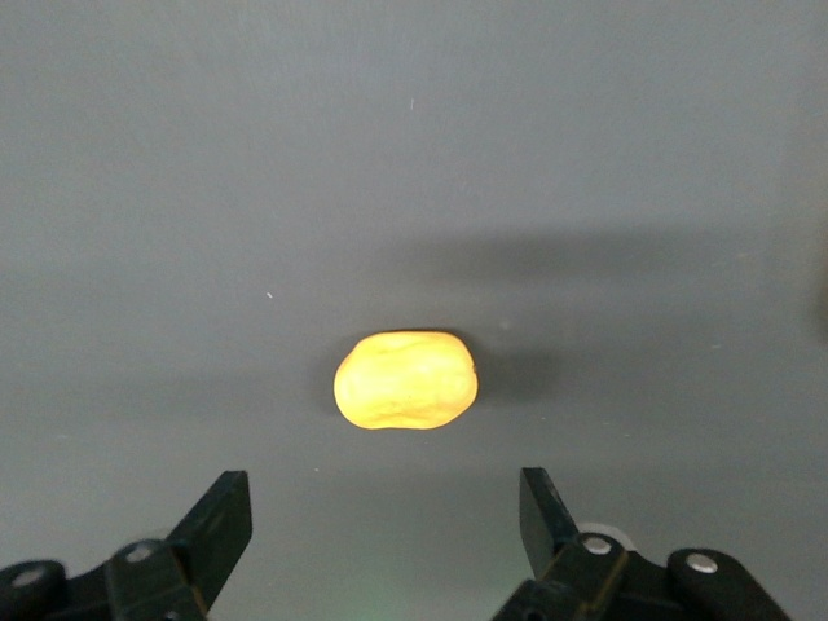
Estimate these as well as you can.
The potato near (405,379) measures 6.3 centimetres across.
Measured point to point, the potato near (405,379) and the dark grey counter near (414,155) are 13.5 centimetres apart.
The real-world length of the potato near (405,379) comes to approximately 9.2 centimetres.
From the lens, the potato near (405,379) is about 30.2 centimetres away.
